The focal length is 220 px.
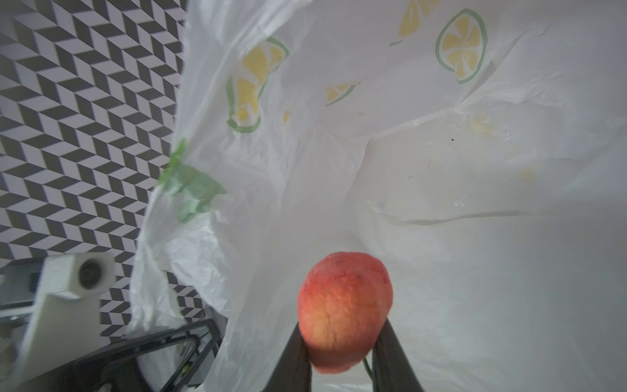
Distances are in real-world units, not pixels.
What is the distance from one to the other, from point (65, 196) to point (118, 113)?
16.2 cm

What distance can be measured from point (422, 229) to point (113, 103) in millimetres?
540

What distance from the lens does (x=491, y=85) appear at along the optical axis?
0.828ft

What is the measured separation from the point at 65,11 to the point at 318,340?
551 millimetres

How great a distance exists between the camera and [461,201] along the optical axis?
250 mm

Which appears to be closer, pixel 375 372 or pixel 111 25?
pixel 375 372

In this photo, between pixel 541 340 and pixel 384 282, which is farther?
pixel 541 340

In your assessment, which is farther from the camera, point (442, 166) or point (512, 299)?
point (442, 166)

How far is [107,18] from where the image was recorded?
1.167 ft

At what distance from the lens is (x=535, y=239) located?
0.655 feet

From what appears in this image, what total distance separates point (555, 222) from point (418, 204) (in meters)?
0.12

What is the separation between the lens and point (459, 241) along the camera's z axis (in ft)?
0.78

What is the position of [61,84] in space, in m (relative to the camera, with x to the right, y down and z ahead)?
(-0.411, -0.166, 0.346)

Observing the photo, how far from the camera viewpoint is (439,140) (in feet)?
0.94

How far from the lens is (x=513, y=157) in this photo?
0.23m

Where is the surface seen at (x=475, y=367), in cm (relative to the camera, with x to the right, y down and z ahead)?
(13.4, 13.9, 19.2)

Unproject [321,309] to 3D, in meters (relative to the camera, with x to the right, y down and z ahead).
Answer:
(0.000, 0.036, 0.075)

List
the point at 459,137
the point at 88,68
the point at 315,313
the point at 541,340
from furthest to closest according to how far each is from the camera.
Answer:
the point at 88,68, the point at 459,137, the point at 541,340, the point at 315,313

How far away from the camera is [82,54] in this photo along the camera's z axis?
35.1 cm

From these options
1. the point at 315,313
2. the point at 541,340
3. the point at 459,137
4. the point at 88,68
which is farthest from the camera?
the point at 88,68

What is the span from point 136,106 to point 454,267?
0.56m

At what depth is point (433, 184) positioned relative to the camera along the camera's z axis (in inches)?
10.84

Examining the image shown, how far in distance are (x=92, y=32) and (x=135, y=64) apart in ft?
0.19
